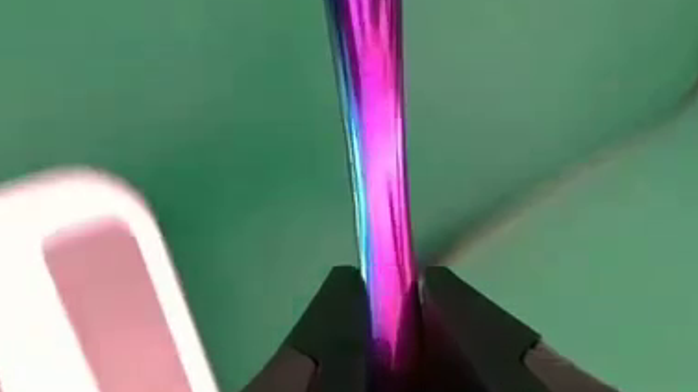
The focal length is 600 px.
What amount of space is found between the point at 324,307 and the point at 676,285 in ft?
0.662

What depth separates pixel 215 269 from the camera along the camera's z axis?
20.8cm

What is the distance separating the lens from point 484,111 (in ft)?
0.693

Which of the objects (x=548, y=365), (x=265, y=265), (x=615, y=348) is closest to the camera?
(x=548, y=365)

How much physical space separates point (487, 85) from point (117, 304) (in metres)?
0.148

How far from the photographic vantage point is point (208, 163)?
20.0 centimetres

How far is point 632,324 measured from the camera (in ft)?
0.783

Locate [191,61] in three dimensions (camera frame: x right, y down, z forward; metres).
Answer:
(-0.051, -0.044, 0.192)

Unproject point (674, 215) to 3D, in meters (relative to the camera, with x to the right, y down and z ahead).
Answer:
(0.124, 0.007, 0.232)

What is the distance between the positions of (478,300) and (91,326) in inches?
6.15

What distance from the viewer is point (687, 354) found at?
0.246m

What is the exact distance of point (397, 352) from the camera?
0.090m

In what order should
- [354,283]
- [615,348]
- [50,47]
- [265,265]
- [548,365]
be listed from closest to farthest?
[548,365] < [354,283] < [50,47] < [265,265] < [615,348]

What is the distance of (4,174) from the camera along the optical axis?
190 millimetres

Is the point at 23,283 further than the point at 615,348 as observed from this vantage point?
No

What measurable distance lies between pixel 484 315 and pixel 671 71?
177mm

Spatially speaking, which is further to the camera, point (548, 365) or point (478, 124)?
point (478, 124)

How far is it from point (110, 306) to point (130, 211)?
0.035m

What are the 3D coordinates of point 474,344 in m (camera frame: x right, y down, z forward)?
(0.015, 0.018, 0.075)

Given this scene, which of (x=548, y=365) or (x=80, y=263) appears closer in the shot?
(x=548, y=365)

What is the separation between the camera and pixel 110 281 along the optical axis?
199 millimetres

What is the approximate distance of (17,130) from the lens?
0.188 meters

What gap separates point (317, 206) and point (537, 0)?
0.103 metres
